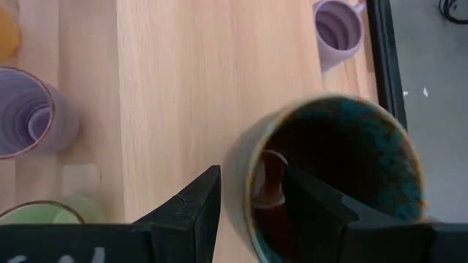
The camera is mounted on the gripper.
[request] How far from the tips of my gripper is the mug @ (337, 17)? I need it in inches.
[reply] Roughly 12.6 inches
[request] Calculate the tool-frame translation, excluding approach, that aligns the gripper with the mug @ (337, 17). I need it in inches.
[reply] 5.4 inches right / 3.6 inches up
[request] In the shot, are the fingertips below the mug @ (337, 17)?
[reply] Yes
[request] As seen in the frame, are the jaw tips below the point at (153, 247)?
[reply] No
